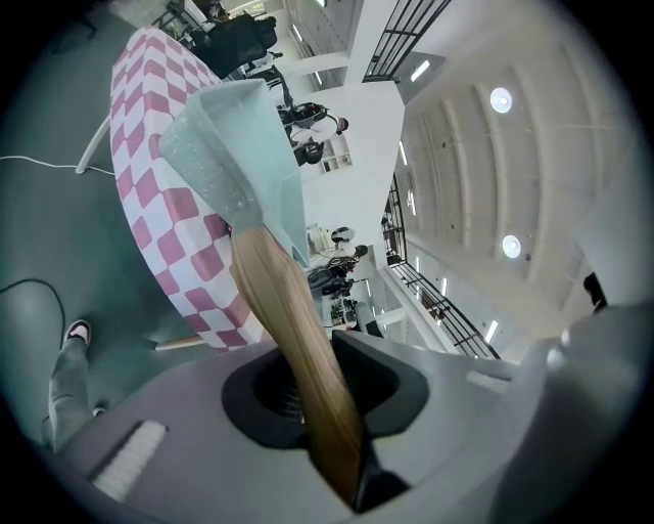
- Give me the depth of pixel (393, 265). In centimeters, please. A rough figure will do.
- 625 cm
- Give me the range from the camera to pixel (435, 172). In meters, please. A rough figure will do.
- 5.53 m
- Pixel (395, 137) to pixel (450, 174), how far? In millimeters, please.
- 3960 mm
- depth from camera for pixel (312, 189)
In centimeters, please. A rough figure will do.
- 345 cm
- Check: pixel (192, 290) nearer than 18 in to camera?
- yes
